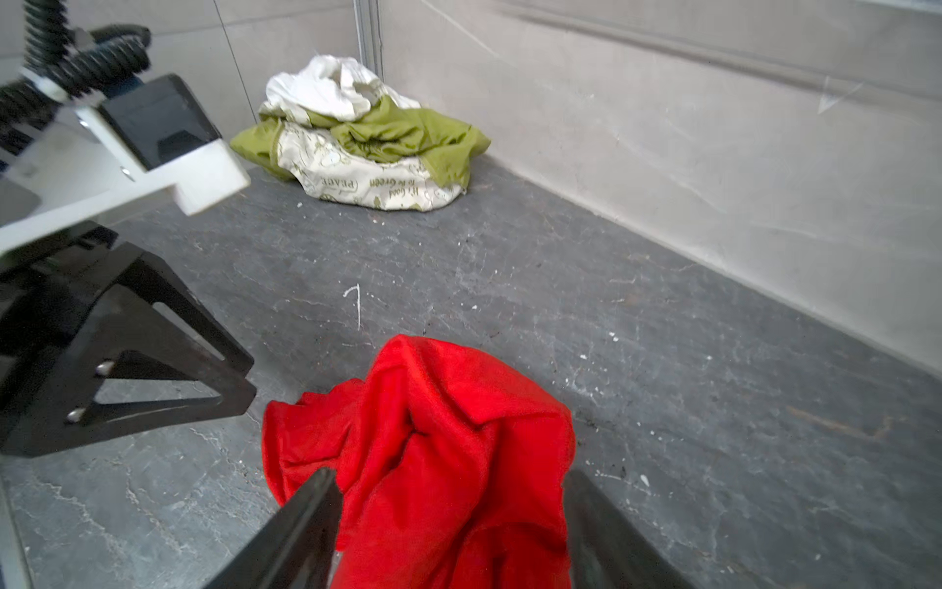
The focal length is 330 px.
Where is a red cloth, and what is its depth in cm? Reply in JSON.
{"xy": [446, 440], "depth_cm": 19.7}
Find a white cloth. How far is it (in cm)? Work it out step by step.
Position in the image: (338, 176)
Edges: (277, 151), (450, 202)
Size in the image = sqrt((450 - 277)^2 + (202 - 151)^2) = 180 px
Real size: about 25.8 cm
Depth = focal length * real size / size in the image = 330 * 25.8 / 180 = 47.3 cm
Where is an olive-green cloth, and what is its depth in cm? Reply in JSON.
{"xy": [394, 133], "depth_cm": 46.3}
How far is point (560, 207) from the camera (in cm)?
55.9
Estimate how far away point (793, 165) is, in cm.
40.0
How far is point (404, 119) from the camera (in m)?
0.490
